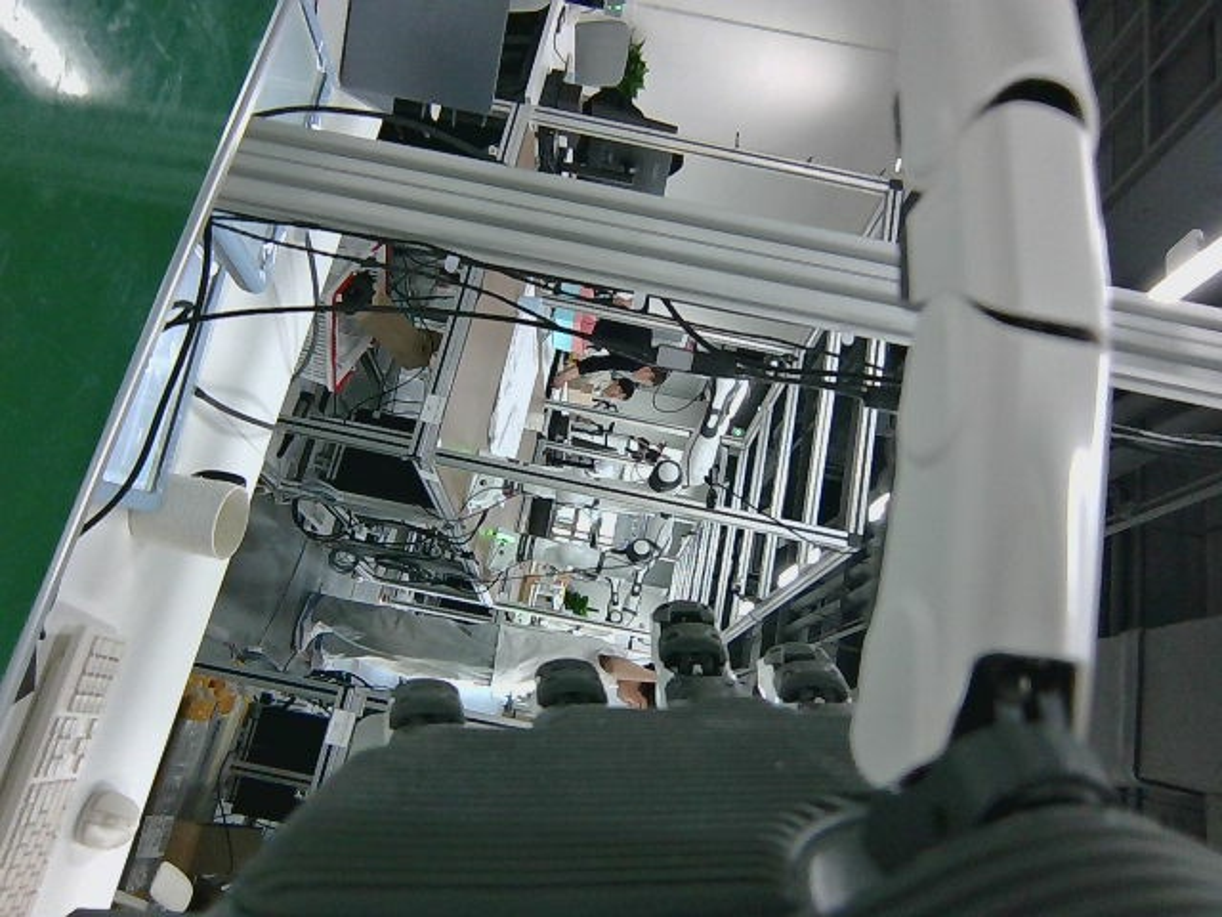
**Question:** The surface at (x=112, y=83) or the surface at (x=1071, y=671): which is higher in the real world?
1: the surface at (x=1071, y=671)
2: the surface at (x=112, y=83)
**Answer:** 1

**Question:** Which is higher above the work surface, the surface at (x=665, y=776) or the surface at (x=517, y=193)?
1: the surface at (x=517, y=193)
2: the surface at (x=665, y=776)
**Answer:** 2

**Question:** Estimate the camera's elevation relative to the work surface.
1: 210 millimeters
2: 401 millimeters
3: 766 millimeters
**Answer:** 1

